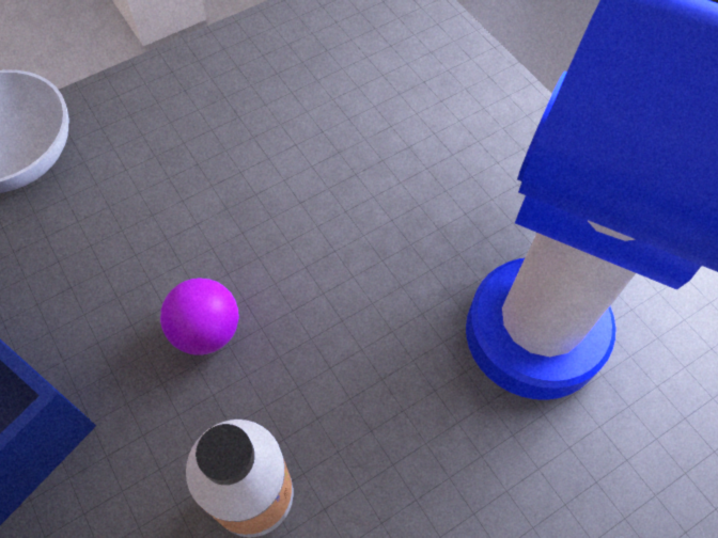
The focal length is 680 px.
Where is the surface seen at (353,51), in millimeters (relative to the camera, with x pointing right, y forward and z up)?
(-6, 670, 214)

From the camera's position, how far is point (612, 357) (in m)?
0.52

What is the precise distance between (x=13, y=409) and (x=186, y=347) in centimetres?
13.8

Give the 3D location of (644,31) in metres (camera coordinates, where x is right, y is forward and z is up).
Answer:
(0.084, 0.203, 0.070)

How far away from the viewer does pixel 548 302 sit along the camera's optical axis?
423mm

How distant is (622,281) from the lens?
387mm

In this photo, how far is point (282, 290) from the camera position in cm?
54.5

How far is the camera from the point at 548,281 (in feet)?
1.33

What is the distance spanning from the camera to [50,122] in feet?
2.00

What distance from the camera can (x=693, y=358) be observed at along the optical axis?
0.52m

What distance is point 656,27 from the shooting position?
204 mm

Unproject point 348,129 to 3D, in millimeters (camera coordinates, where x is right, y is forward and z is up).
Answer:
(-9, 623, 128)

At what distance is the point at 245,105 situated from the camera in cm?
63.6
